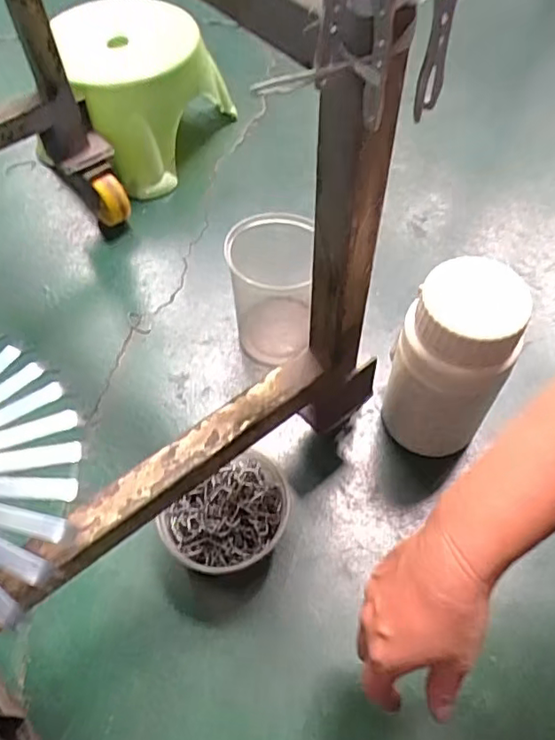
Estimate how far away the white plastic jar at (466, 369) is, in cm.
53.9
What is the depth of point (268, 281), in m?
0.59
